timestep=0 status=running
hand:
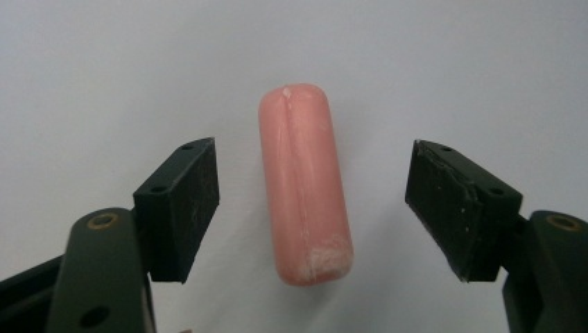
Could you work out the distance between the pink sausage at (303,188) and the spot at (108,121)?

13.2 centimeters

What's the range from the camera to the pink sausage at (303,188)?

11.2 centimeters

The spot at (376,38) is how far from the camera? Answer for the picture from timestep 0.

18.4 centimeters

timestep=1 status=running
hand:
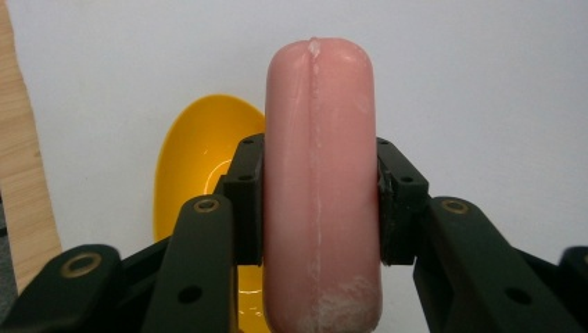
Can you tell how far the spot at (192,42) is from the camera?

23.6 centimeters

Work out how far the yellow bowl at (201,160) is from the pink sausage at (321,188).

11.4 centimeters

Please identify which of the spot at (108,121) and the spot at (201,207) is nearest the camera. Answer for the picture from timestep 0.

The spot at (201,207)

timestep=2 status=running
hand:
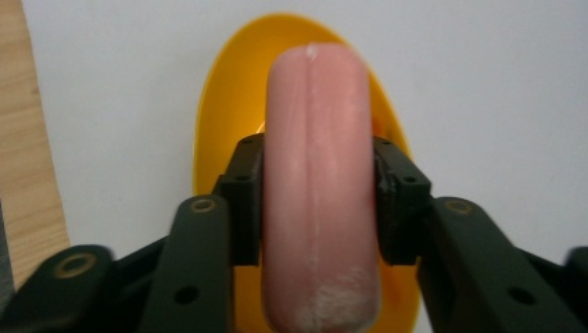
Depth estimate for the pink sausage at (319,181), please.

6.9 centimeters

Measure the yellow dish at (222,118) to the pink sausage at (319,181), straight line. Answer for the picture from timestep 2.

5.7 centimeters

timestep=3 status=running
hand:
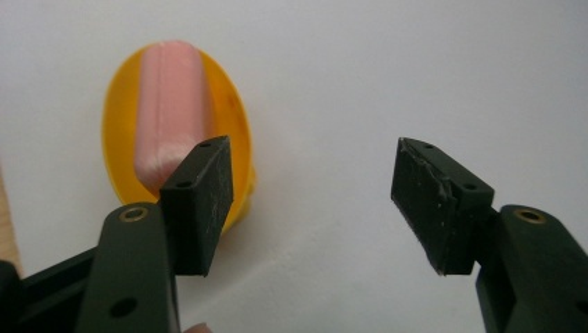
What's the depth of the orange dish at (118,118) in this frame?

16.2 centimeters

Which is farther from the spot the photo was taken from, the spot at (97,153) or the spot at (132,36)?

The spot at (132,36)

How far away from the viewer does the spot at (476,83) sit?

26.7 centimeters

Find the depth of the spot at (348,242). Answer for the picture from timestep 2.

6.6 centimeters

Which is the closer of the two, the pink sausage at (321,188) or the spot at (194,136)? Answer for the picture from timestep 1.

The pink sausage at (321,188)

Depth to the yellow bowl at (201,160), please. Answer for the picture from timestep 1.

16.9 centimeters

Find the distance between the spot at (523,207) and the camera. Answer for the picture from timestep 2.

15.6 centimeters

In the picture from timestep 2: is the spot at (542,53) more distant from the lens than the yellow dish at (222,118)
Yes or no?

Yes

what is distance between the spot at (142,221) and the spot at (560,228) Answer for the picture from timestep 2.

21.4 centimeters

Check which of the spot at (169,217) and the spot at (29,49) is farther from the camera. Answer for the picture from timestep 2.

The spot at (29,49)

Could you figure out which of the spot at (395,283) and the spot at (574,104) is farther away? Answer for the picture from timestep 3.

The spot at (574,104)

